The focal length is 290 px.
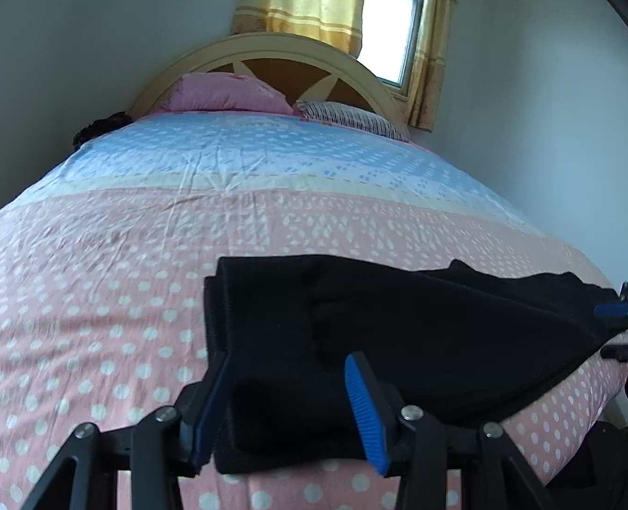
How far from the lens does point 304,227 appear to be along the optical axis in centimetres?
32.4

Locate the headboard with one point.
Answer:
(276, 45)

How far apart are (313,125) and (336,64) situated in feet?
2.782

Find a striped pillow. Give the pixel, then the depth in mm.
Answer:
(351, 116), 1557 mm

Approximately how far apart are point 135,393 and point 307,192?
35.4cm

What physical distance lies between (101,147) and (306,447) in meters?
0.770

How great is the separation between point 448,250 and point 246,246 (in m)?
0.274

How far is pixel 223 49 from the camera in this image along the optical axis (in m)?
1.375

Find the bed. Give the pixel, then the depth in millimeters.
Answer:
[108, 248], 213 millimeters

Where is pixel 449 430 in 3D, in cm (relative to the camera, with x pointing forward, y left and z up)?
(6.6, -4.2, -5.0)

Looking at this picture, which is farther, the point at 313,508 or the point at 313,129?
the point at 313,129

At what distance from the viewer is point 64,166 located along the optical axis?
1.299 ft

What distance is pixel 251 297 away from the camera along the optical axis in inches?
6.59

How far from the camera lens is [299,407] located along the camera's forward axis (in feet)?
0.396

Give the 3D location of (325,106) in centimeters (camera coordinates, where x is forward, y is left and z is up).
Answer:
(156.8, -8.5, 90.2)

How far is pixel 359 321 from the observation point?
0.175 metres

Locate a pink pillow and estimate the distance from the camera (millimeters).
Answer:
[225,92], 1183 millimeters

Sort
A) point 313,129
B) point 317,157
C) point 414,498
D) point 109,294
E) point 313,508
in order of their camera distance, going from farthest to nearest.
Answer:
point 313,129
point 317,157
point 109,294
point 313,508
point 414,498

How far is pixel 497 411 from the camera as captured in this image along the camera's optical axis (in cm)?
15.0

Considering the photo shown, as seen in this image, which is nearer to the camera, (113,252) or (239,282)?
(239,282)

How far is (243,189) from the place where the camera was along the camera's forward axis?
38.3 centimetres
